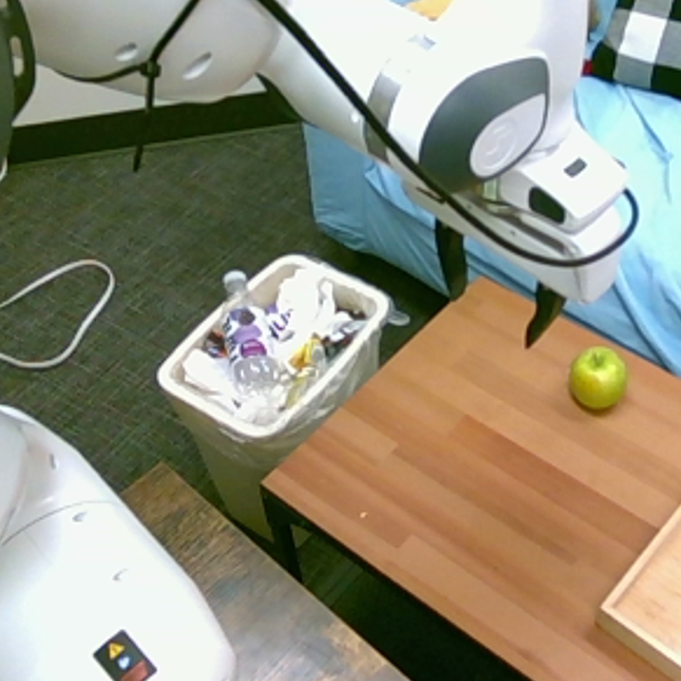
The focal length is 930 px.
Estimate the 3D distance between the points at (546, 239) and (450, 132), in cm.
18.6
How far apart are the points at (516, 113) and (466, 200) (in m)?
0.19
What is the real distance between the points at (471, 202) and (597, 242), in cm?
12.0
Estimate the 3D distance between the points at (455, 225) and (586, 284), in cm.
14.5
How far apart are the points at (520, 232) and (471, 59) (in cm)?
20.3
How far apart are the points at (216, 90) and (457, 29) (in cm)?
21.4
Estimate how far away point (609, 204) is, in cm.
69.7
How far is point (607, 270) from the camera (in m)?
0.72
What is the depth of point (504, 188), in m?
0.69
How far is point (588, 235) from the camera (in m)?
0.68
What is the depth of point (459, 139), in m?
0.57
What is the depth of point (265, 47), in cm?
39.2
